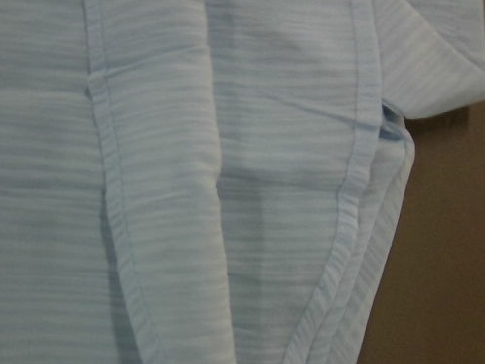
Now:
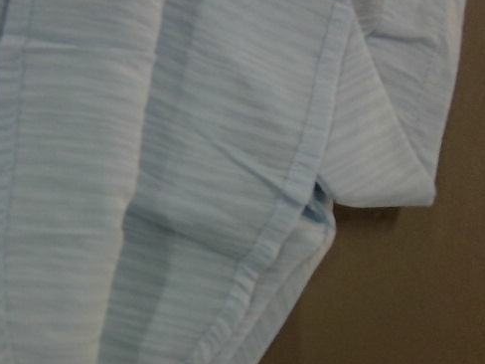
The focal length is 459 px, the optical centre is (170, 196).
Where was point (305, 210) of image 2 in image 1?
[381, 132]
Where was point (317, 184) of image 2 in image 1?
[384, 107]
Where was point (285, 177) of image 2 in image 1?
[355, 110]
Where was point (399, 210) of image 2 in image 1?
[467, 111]
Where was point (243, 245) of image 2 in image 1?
[337, 176]
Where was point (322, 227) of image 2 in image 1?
[401, 143]
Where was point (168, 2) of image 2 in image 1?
[209, 4]
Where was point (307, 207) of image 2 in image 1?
[382, 129]
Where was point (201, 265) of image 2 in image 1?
[306, 202]
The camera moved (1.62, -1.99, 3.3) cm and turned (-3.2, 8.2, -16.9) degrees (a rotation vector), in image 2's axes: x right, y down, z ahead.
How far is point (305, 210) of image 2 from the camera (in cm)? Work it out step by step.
In image 1: (381, 132)
Lens distortion: small
With the camera's turn undone = (381, 132) rotated by (3.2, -8.2, 16.9) degrees = (320, 162)
Disparity in y = 162 - 210 = -48 px
Pixels from centre = 162 - 196 = -34 px
Depth = (focal length * move down - pixels from centre * move ahead) / disparity = (459 * (-1.99) - (-34) * 3.3) / (-48) = (-913.41 - (-112.2)) / (-48) = -801.21 / (-48) = 16.7 cm
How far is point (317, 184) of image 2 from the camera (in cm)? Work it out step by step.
In image 1: (384, 107)
Lens distortion: small
With the camera's turn undone = (384, 107) rotated by (3.2, -8.2, 16.9) degrees = (330, 140)
Disparity in y = 140 - 184 = -44 px
Pixels from centre = 140 - 196 = -56 px
Depth = (focal length * move down - pixels from centre * move ahead) / disparity = (459 * (-1.99) - (-56) * 3.3) / (-44) = (-913.41 - (-184.8)) / (-44) = -728.61 / (-44) = 16.6 cm
